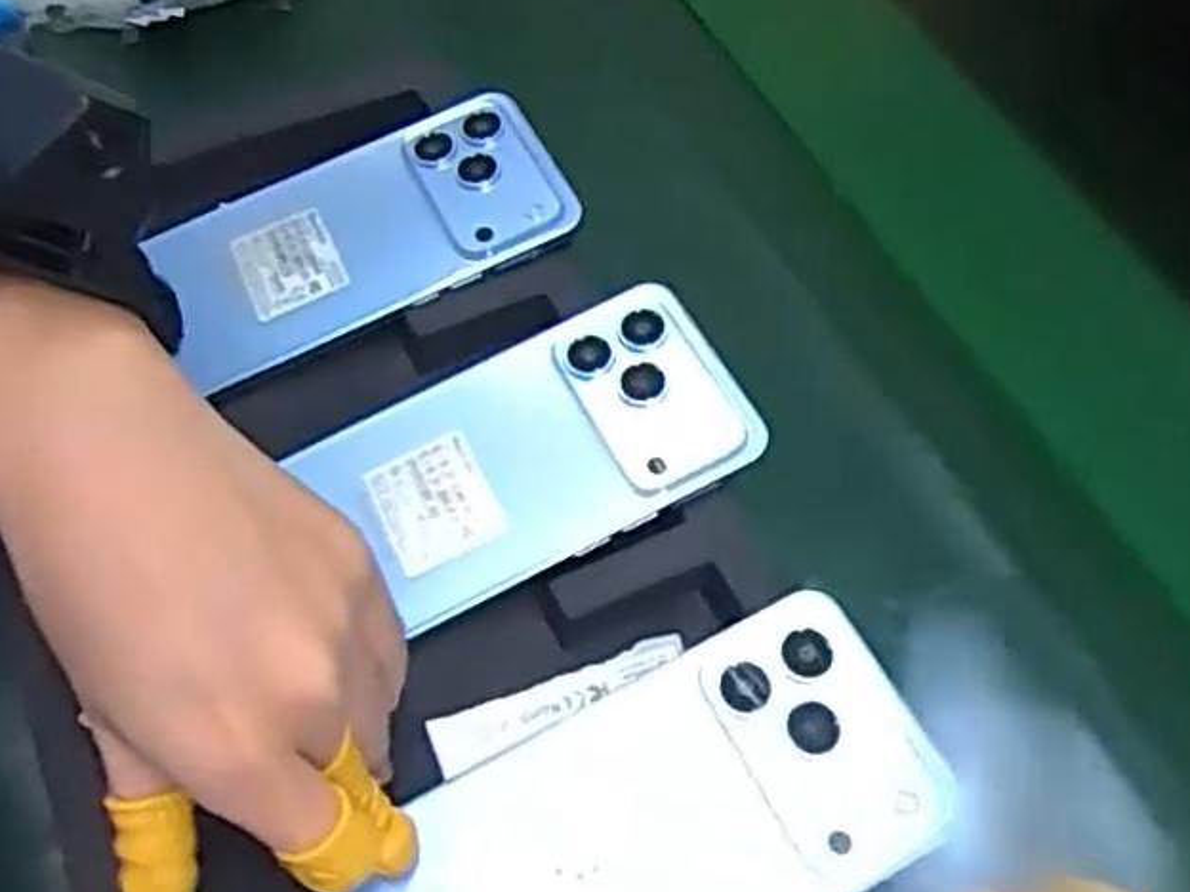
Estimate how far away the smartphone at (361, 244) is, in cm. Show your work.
Edges: (178, 361), (572, 187)
Real size across the line of sight ~ 15.8 cm
Size in the image = sqrt((572 - 178)**2 + (361 - 187)**2) = 431 px
Focal length ~ 1190 px
Distance from the camera = focal length * real size / size in the image = 1190 * 15.8 / 431 = 43.6 cm
